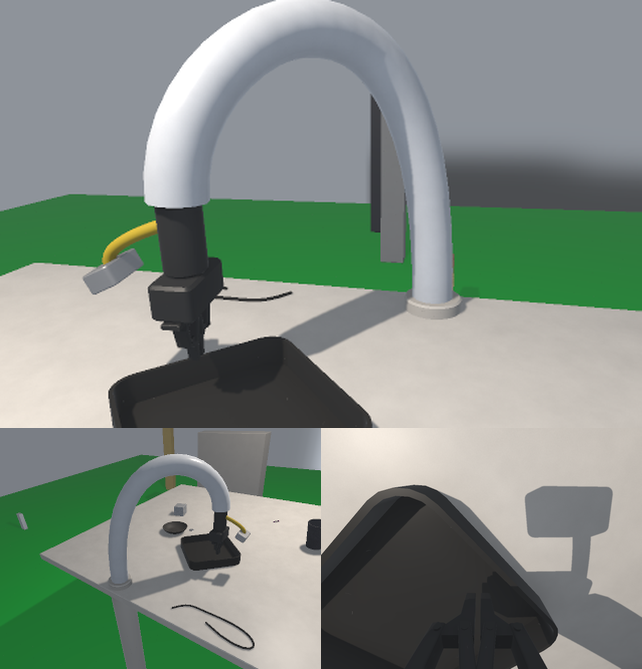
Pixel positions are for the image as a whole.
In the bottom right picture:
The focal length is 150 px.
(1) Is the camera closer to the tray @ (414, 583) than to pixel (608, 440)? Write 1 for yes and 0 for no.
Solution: 0
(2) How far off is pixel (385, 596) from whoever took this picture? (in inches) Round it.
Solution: 6 inches
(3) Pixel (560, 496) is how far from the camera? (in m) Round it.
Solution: 0.13 meters
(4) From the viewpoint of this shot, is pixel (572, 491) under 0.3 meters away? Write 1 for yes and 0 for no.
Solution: 1
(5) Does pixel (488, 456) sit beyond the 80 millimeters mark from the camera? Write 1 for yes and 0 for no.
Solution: 1
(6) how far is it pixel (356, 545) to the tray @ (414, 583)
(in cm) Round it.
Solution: 6 centimeters
